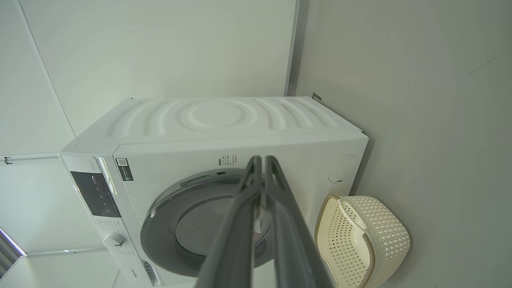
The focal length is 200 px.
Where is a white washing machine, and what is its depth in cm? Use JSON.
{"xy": [155, 162], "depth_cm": 44.8}
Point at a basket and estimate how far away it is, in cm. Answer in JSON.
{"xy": [379, 244], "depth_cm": 44.4}
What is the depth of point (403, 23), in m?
0.459
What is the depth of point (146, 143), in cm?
45.3
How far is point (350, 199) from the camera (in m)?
0.552
